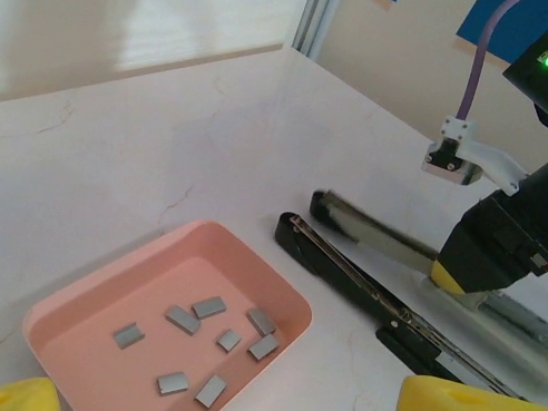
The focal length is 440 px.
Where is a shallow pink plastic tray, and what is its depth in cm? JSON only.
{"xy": [30, 325], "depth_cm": 28.8}
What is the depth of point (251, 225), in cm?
44.9
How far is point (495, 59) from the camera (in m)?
0.621
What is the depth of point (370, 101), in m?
0.713
